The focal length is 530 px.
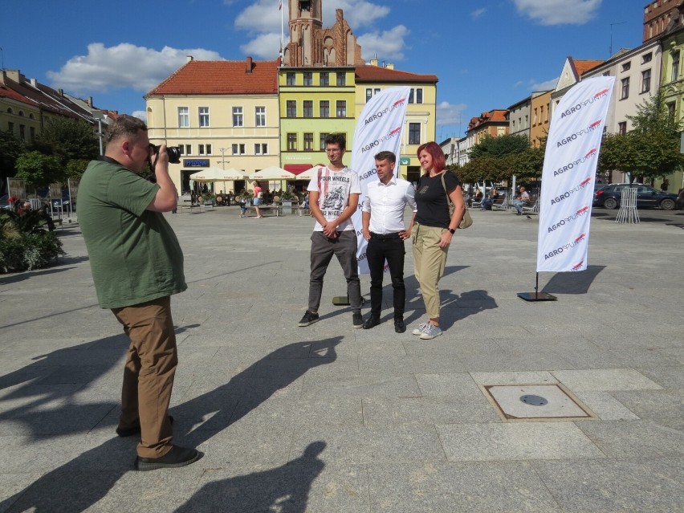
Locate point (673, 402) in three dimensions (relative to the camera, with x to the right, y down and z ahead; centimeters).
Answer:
(225, 99, 359)

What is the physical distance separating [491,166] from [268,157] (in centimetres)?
2245

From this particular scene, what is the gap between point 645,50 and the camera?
129 ft

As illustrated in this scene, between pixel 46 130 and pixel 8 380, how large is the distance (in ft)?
181

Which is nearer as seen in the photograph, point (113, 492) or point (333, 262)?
point (113, 492)

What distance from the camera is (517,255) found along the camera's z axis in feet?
37.4

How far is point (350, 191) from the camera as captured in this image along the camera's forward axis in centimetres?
559

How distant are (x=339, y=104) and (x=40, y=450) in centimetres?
5125

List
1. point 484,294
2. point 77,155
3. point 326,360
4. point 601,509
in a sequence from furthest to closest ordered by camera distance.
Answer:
point 77,155 → point 484,294 → point 326,360 → point 601,509

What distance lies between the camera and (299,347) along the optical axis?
4.99 meters

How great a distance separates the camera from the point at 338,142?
5.48m

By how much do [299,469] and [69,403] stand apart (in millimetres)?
1942

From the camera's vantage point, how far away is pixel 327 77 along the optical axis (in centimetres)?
5144

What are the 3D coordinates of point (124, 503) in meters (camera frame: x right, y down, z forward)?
(-1.05, 1.19, 2.55)

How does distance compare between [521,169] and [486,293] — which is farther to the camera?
[521,169]

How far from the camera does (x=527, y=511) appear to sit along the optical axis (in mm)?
2422

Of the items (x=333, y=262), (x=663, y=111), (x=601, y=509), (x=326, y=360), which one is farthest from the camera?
(x=663, y=111)

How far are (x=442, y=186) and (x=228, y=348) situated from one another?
8.47ft

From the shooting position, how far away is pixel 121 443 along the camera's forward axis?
3156 mm

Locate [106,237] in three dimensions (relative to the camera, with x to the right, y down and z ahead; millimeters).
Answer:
(-1213, -99, 2719)

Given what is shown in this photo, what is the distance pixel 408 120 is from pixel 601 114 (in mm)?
47499

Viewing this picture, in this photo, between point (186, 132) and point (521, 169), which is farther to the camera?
point (186, 132)

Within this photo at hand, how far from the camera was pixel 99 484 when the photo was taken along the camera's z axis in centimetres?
271
